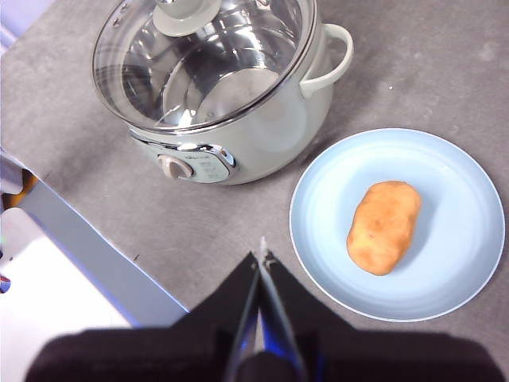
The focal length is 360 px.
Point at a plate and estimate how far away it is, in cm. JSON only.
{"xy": [318, 199], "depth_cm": 40.2}
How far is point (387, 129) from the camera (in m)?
0.39
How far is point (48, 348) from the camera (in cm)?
5.4
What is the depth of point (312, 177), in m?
0.40
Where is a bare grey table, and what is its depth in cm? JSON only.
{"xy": [199, 231], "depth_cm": 43.9}
